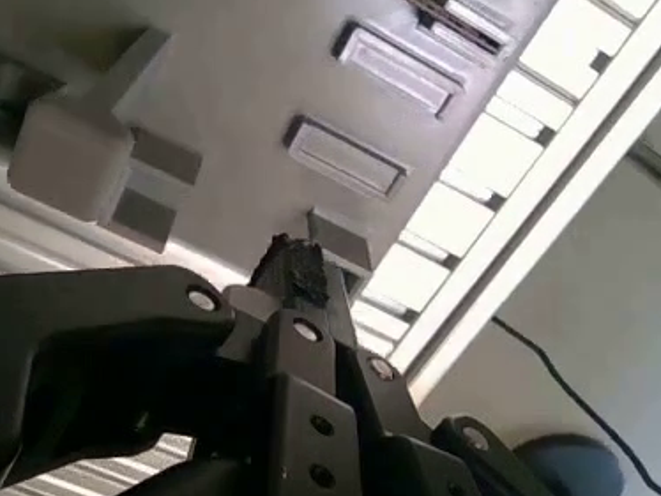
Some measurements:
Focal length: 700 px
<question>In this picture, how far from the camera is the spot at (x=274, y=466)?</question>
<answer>It's about 78 millimetres away.</answer>
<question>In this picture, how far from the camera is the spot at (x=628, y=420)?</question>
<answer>It's about 1515 millimetres away.</answer>
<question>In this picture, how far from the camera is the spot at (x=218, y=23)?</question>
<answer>It's about 311 millimetres away.</answer>
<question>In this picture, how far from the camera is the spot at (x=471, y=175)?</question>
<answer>It's about 361 millimetres away.</answer>
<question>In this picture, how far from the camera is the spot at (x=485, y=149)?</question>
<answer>It's about 354 millimetres away.</answer>
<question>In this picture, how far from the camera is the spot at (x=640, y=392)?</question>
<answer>It's about 1484 millimetres away.</answer>
